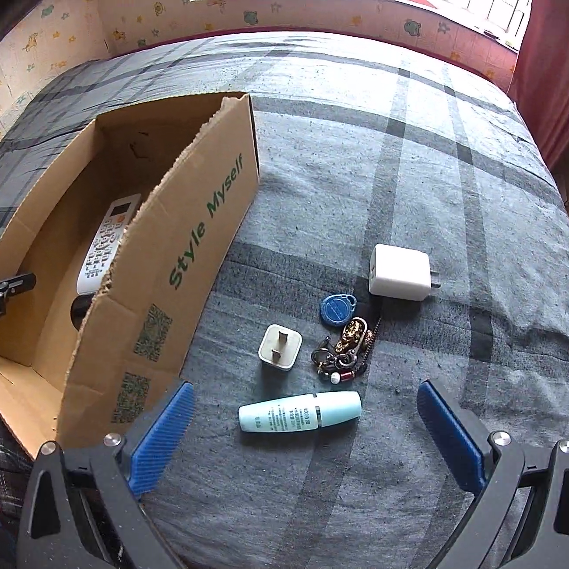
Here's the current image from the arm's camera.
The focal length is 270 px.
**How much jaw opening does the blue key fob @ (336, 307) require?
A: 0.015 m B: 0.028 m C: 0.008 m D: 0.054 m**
B

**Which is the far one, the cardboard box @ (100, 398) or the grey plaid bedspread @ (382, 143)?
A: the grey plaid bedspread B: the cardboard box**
A

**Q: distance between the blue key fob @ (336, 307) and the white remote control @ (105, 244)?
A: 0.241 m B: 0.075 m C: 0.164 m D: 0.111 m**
A

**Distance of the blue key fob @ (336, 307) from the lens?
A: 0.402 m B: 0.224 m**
B

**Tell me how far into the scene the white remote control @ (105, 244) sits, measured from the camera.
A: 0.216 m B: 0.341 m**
A

